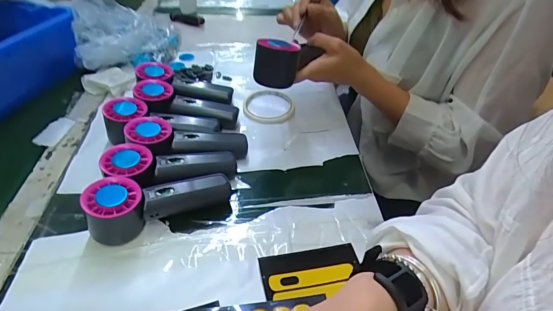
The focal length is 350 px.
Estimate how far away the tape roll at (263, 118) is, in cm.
59.6
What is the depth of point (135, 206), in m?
0.374
